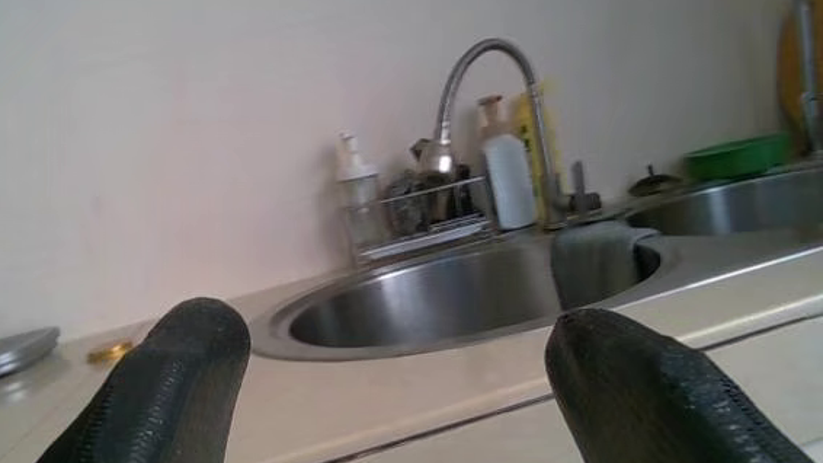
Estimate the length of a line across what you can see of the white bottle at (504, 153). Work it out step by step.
Real size ≈ 18.8 cm
Endpoints: (495, 96), (517, 228)
Size in the image = sqrt((517 - 495)^2 + (228 - 96)^2) = 134 px
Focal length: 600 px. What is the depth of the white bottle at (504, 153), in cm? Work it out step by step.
Distance = focal length * real size / size in the image = 600 * 18.8 / 134 = 84.2 cm
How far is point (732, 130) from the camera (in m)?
0.936
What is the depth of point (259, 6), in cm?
82.6
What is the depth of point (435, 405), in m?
0.300
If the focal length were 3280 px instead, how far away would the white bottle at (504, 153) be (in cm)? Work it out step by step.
Distance = focal length * real size / size in the image = 3280 * 18.8 / 134 = 460.2 cm
